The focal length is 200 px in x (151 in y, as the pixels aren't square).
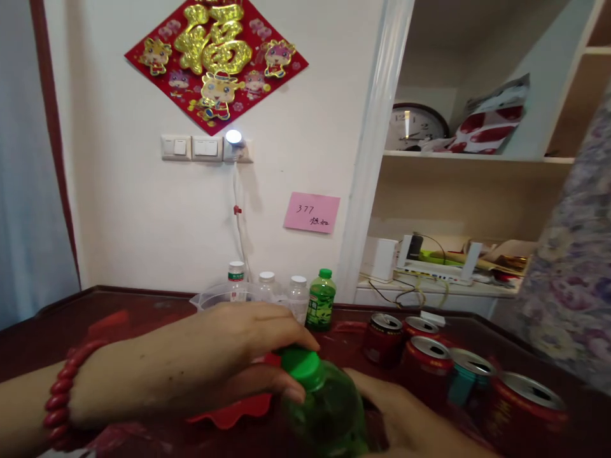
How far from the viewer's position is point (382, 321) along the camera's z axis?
44.3cm

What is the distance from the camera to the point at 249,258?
594mm

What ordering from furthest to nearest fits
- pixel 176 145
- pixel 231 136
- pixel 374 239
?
pixel 374 239
pixel 176 145
pixel 231 136

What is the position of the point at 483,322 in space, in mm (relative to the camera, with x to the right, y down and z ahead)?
(498, 356, 688)

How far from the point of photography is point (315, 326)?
0.51 meters

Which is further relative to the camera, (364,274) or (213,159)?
(364,274)

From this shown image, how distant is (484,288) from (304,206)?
697 mm

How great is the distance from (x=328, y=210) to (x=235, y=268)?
0.33 meters

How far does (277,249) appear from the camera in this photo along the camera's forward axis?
0.60 meters

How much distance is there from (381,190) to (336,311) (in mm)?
929

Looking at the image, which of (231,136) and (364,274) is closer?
(231,136)

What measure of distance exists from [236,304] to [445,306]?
0.80 m

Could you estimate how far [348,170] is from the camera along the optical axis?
57.5cm

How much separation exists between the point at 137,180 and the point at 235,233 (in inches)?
13.71

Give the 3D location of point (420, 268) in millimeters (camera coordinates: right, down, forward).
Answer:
(412, 195, 836)

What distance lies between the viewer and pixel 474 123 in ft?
2.63

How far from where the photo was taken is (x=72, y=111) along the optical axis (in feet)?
1.45

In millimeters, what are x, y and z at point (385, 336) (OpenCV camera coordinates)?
(150, 275, 427)

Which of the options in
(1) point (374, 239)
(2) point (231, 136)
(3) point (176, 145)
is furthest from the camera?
(1) point (374, 239)

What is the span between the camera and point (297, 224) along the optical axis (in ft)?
1.93

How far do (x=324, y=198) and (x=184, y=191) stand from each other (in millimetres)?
402

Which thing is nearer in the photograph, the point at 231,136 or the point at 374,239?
the point at 231,136

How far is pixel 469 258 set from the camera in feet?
2.45
